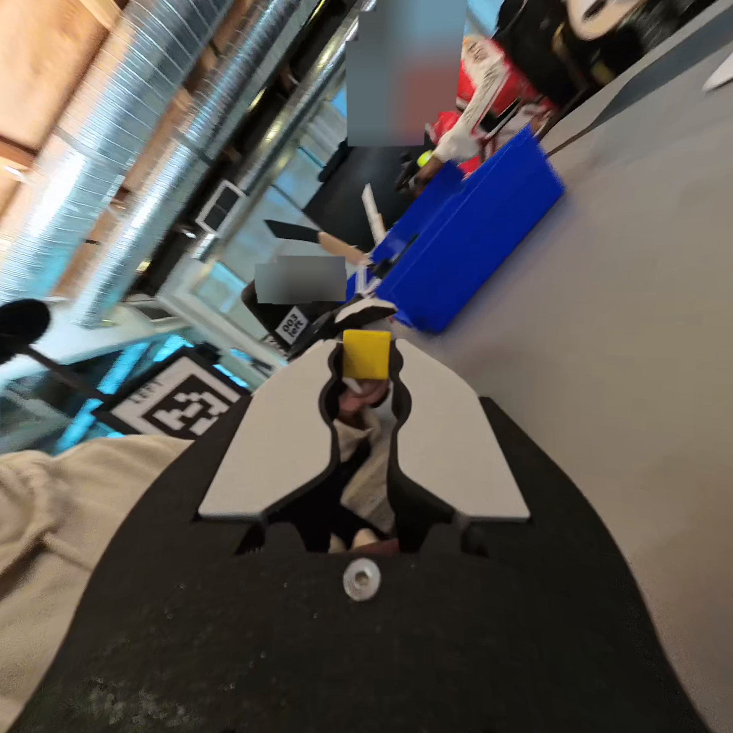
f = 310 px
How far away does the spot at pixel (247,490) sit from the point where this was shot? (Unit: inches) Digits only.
3
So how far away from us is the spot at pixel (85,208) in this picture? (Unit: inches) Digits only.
95
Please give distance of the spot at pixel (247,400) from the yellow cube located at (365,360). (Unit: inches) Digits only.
2
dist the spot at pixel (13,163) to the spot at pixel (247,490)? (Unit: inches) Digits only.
140
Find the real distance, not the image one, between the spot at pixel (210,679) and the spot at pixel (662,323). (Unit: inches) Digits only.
10
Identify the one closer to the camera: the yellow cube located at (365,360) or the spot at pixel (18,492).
yellow cube located at (365,360)
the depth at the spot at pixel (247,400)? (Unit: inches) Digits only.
4
